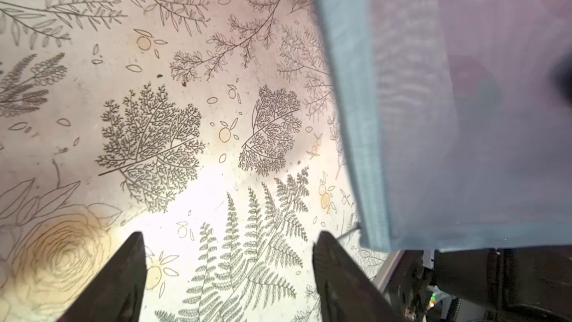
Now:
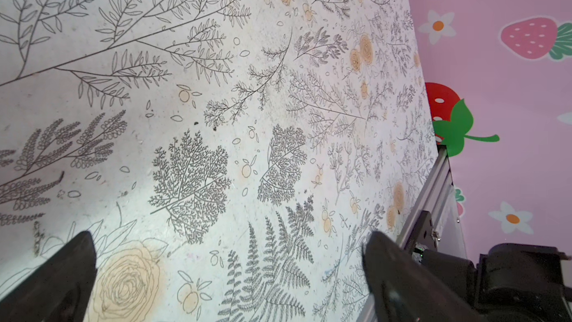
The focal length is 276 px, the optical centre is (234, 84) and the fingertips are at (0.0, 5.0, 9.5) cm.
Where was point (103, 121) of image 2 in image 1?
[34, 64]
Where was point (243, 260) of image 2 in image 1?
[220, 234]
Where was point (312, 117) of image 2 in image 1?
[309, 81]
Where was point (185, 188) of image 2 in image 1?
[145, 149]
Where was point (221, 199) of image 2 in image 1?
[192, 164]
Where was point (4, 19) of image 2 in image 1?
out of view
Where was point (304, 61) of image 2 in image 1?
[300, 17]
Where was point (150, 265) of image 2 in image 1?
[98, 234]
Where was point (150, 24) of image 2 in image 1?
out of view
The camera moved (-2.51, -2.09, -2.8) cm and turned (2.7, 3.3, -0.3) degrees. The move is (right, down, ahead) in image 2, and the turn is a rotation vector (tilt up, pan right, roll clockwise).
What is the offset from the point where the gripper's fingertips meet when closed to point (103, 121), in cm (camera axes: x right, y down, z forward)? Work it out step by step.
Match in image 1: (34, 64)
Lens distortion: small
With the camera's turn undone = (34, 64) rotated by (-2.7, -3.3, 0.3) degrees = (9, 75)
Disparity in x = 9 − 103 = -94 px
Pixels from centre = 9 − 234 = -225 px
Depth = (focal length × move right − pixels from centre × move ahead) / disparity = (276 × (-2.51) − (-225) × (-2.8)) / (-94) = (-692.76 − 630) / (-94) = -1322.76 / (-94) = 14.1 cm
Right of the camera = (x − centre x) × depth / focal length = (103 − 234) × 14.1 / 276 = -6.7 cm
Down from the camera = (y − centre y) × depth / focal length = (121 − 84) × 14.1 / 276 = 1.9 cm
From the fingertips = (right, down, depth) − fingertips = (-6.7, 1.9, 14.1) − (0.0, 5.0, 9.5) = (-6.7, -3.1, 4.6) cm
Between the fingers? no
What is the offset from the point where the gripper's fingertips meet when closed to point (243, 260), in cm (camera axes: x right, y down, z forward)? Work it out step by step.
Match in image 1: (220, 234)
Lens distortion: small
With the camera's turn undone = (220, 234) rotated by (-2.7, -3.3, 0.3) degrees = (203, 252)
Disparity in x = 203 − 243 = -40 px
Pixels from centre = 203 − 234 = -31 px
Depth = (focal length × move right − pixels from centre × move ahead) / disparity = (276 × (-2.51) − (-31) × (-2.8)) / (-40) = (-692.76 − 86.8) / (-40) = -779.56 / (-40) = 19.5 cm
Right of the camera ≈ 0.7 cm
Down from the camera ≈ 11.6 cm
From the fingertips = (right, down, depth) − fingertips = (0.7, 11.6, 19.5) − (0.0, 5.0, 9.5) = (0.7, 6.6, 10.0) cm
Between the fingers? no
